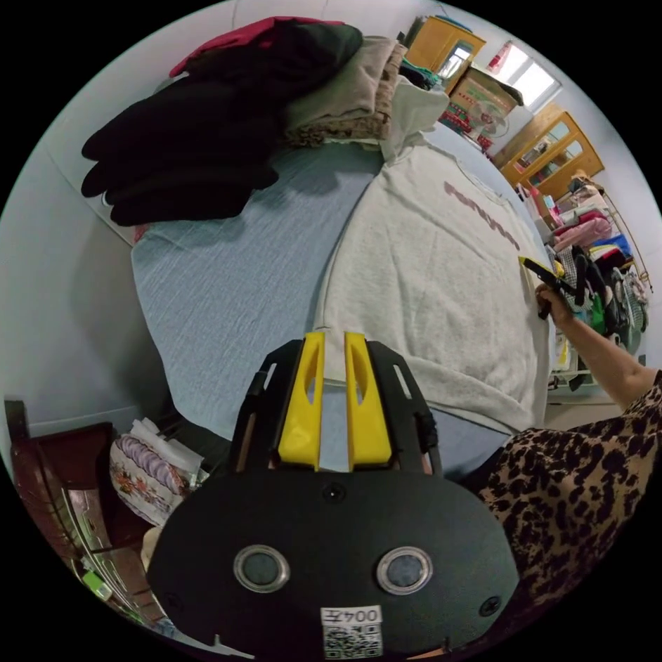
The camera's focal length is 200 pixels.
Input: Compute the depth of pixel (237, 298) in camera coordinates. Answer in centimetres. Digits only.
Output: 23.0
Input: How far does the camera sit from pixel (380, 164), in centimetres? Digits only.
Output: 32.8
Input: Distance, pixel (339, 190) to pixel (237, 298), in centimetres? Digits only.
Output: 24.4
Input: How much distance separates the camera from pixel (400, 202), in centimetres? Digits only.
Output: 30.4
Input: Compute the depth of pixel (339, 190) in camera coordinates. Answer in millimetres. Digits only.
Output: 290
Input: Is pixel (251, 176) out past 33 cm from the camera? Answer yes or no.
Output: no
